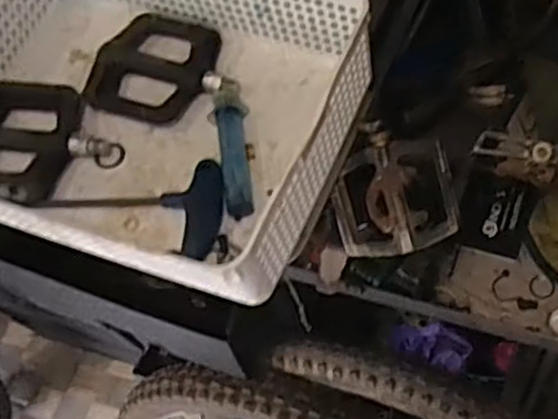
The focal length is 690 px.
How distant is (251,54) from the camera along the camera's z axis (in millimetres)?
626

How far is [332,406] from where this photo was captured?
30.71 inches

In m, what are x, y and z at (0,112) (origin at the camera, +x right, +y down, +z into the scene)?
(-0.229, -0.078, 0.650)

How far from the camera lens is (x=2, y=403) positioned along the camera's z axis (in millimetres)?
1252

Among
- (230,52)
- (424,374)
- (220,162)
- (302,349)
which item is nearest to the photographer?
(220,162)

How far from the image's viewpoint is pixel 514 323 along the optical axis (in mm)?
548

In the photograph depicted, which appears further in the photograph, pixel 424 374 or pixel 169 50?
pixel 424 374

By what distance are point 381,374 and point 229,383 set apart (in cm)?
19.2

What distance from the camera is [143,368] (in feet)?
3.983

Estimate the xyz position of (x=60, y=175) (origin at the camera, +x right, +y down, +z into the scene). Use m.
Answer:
(-0.172, -0.024, 0.609)

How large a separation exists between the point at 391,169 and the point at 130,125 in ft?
0.734

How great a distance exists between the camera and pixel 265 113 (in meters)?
0.601

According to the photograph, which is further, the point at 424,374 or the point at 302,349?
the point at 302,349

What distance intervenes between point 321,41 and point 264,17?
0.051 meters

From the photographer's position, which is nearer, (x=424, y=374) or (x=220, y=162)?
(x=220, y=162)

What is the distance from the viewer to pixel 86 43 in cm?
67.8

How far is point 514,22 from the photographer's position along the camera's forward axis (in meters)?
0.648

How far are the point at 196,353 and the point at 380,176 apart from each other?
1.263ft

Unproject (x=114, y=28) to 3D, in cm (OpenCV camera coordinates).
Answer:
(-14.3, -16.1, 68.4)

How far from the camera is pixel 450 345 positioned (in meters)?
1.052

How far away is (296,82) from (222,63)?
70mm

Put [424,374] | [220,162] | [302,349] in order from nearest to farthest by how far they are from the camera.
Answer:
1. [220,162]
2. [424,374]
3. [302,349]

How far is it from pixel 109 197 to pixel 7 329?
1.125 m
